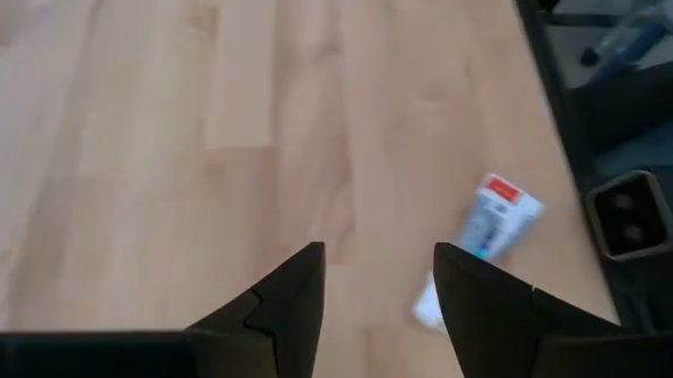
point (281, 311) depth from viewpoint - 6.6cm.
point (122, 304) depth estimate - 20.1cm.
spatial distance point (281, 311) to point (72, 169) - 22.8cm.
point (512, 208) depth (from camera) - 22.1cm.
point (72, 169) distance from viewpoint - 23.2cm.
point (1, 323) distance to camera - 19.5cm.
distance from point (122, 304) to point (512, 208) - 23.0cm.
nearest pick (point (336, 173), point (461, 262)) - Point (461, 262).
